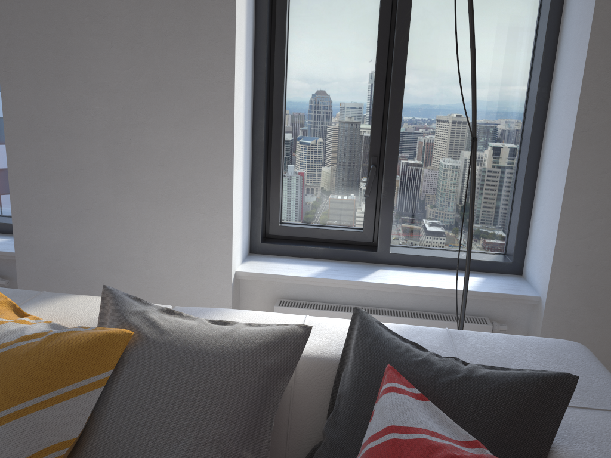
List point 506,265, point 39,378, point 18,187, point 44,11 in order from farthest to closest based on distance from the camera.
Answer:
point 506,265 > point 18,187 > point 44,11 > point 39,378

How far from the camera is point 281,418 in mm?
1320

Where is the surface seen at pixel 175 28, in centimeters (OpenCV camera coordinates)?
(-51, -78, 207)

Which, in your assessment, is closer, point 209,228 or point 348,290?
point 209,228

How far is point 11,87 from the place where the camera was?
2204 millimetres

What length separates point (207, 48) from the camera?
81.6 inches

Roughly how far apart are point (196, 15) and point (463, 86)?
1222 mm

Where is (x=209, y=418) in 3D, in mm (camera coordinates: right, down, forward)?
(-207, 408, 1137)

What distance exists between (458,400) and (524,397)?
125 millimetres

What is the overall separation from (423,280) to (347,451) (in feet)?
4.32

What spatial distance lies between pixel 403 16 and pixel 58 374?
1.92 meters

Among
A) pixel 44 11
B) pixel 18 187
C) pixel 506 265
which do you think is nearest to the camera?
pixel 44 11

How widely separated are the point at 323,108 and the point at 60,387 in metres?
1.77

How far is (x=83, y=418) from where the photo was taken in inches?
45.6

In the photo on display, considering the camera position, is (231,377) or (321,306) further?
(321,306)

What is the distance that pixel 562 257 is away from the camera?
6.87ft

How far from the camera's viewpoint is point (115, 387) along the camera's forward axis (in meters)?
1.18

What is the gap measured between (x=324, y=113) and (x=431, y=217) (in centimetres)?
73

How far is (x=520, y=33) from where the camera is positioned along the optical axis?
2.35m

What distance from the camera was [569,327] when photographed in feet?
7.07

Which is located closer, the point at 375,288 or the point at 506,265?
the point at 375,288

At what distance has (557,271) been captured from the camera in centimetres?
211

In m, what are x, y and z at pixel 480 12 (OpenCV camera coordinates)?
(0.78, -0.96, 2.35)
